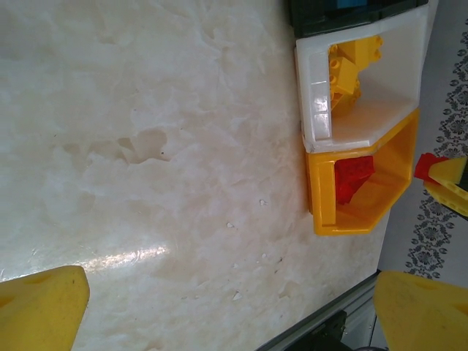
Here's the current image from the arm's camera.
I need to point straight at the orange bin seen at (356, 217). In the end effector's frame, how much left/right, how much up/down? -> 16.8 cm to the right, 14.4 cm down
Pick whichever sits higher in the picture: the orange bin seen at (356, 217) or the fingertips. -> the orange bin seen at (356, 217)
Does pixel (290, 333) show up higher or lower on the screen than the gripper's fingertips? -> lower
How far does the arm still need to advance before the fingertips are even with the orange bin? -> ~25.4 cm
